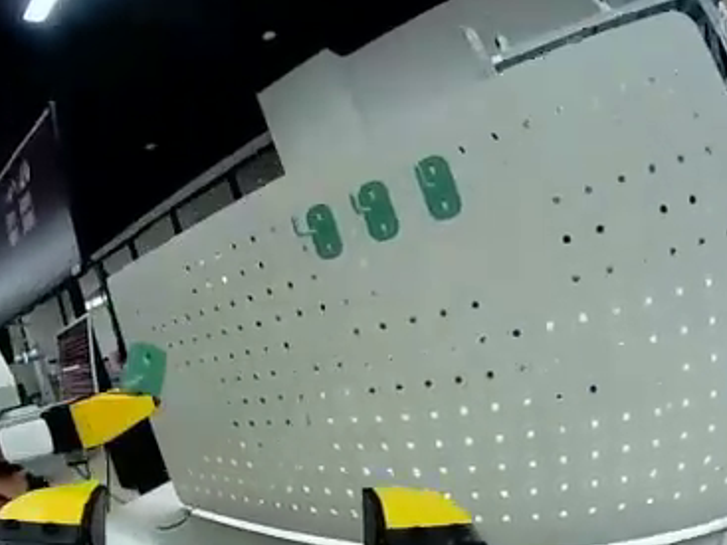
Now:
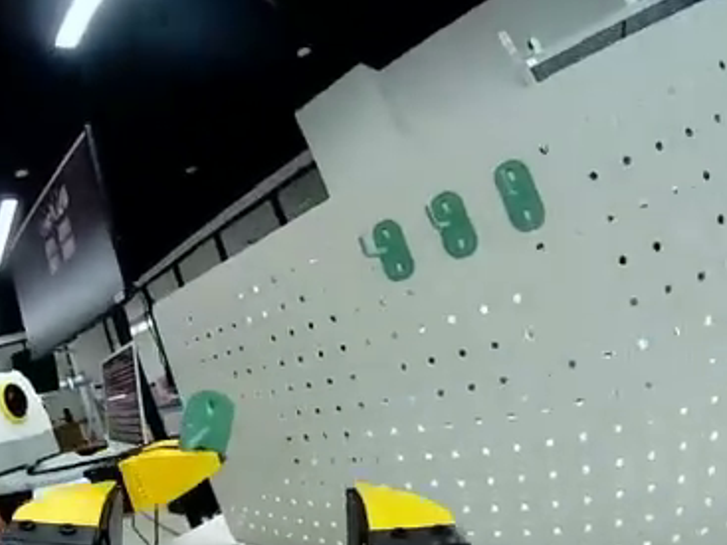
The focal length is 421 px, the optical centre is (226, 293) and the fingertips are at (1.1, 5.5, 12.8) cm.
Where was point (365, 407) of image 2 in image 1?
[297, 373]
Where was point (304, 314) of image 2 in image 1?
[244, 287]
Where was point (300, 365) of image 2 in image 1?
[239, 334]
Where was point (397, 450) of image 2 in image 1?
[326, 414]
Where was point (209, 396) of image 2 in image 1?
[147, 348]
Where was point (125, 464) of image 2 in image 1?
[76, 406]
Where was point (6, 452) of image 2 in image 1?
out of view
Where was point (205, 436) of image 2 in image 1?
[140, 382]
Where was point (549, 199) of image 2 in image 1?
[466, 191]
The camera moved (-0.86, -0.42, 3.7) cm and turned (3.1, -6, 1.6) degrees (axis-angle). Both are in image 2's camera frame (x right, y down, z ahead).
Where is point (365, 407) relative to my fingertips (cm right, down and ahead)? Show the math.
In image 1: (297, 373)
Lens distortion: too large to triangulate
Depth by eye ≈ 33.0 cm
Right of the camera ≈ 11.6 cm
Down from the camera ≈ 9.5 cm
Offset = (right, down, depth) − fingertips = (11.6, 9.5, 33.0) − (1.1, 5.5, 12.8) = (10.5, 4.0, 20.2) cm
Between the fingers? no
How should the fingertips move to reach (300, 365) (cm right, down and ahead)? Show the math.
In image 1: (239, 334)
Lens distortion: small
Corrected for the turn = (239, 334) rotated by (-3.1, 6, -1.6) degrees = (285, 357)
Shift in x = 285 − 300 = -15 px
Pixels from centre = 285 − 226 = 59 px
Depth = (focal length × move right − pixels from centre × move ahead) ÷ shift = (421 × (-0.86) − 59 × 3.7) ÷ (-15) = (-362.06 − 218.3) ÷ (-15) = -580.36 ÷ (-15) = 38.7 cm
Right of the camera ≈ 6.9 cm
Down from the camera ≈ 6.8 cm
Offset = (right, down, depth) − fingertips = (6.9, 6.8, 38.7) − (1.1, 5.5, 12.8) = (5.8, 1.3, 25.9) cm
Between the fingers? no
